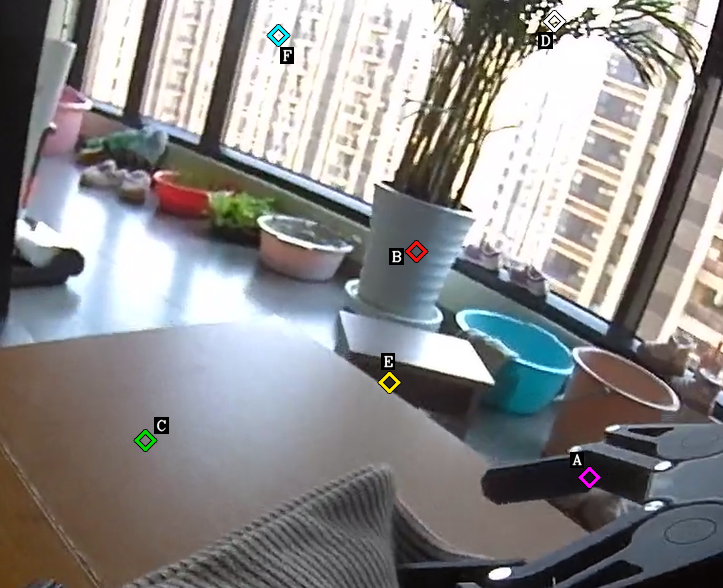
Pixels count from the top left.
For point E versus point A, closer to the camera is point A.
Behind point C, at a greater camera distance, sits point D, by one hundred sixty-two centimetres.
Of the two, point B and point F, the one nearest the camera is point B.
